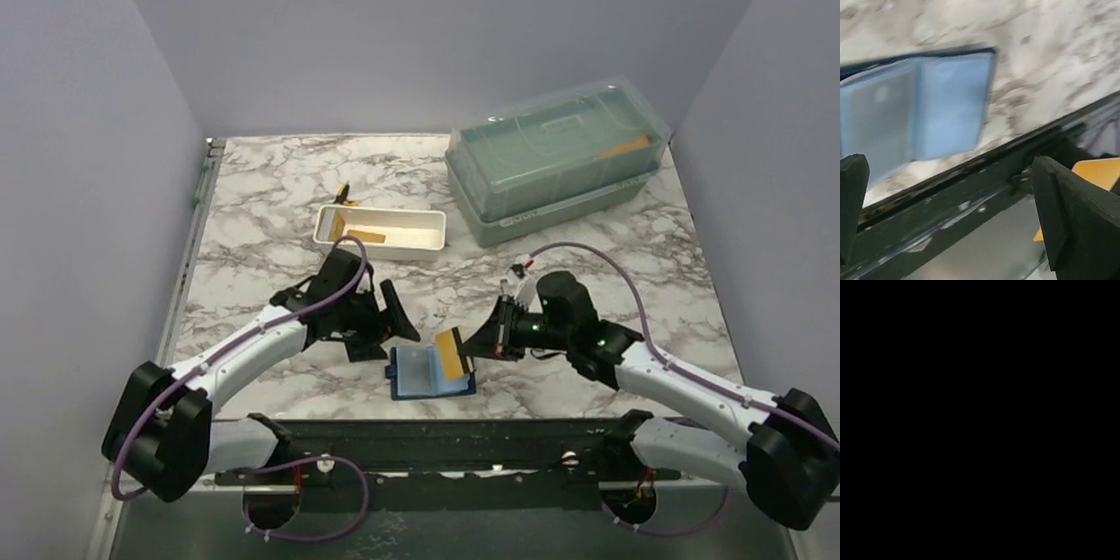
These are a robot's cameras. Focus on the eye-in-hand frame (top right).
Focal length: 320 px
1. Depth estimate for the card at column 1104, row 171, please. (Unit: m) No need to be exact. Return JSON.
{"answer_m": 0.18}
2. Please report the left/right offset of the card at column 1104, row 171 from the gripper. (Unit: m) No need to be exact. Return JSON. Positive means right.
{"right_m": 0.09}
3. How much more forward travel do the fingers need to be level with the holder at column 905, row 114, in m? No need to be exact. Return JSON.
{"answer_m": 0.08}
4. Lateral offset, tool tip to the holder at column 905, row 114, in m? No need to be exact. Return JSON. Count right as positive.
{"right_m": -0.04}
